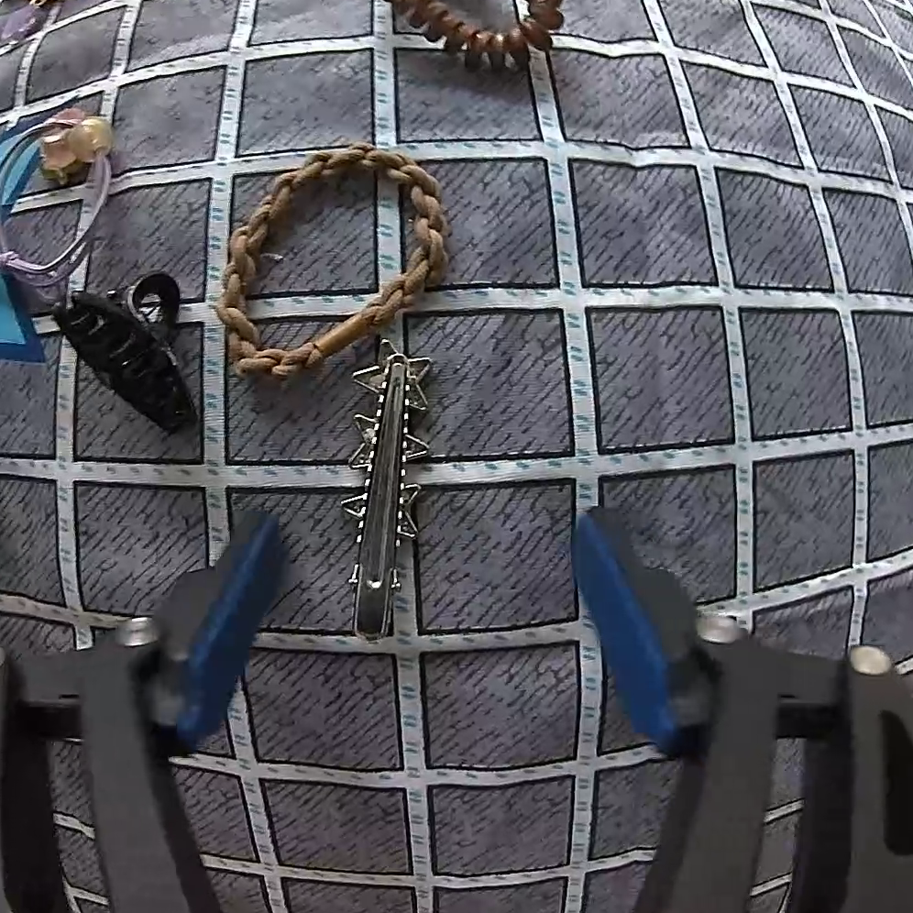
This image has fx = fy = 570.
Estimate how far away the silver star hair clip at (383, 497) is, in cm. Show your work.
Actual size ≈ 6.6 cm
Opposite edges: (371, 639), (396, 349)
Size in pixels = √((396 - 371)² + (639 - 349)²) = 291 px
Distance from the camera = focal length · actual size / size in pixels = 570 · 6.6 / 291 = 12.9 cm
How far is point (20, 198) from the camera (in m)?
0.137
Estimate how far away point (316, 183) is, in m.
0.135
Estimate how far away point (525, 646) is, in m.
0.120
